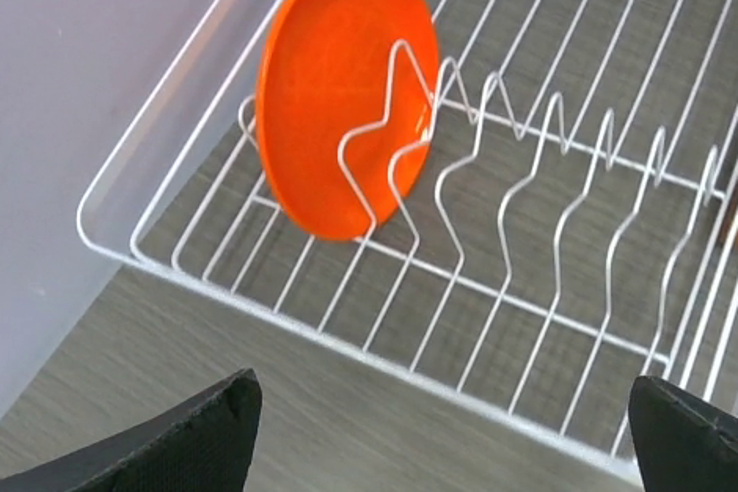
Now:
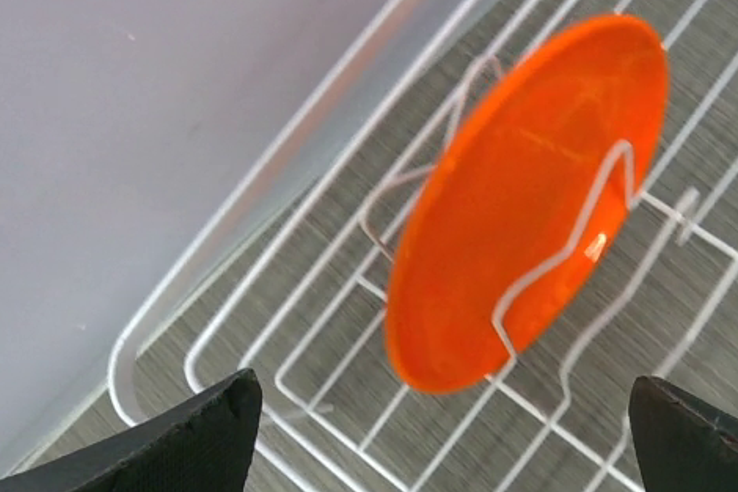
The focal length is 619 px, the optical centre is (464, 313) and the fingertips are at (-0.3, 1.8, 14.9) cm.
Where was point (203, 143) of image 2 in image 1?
[118, 121]
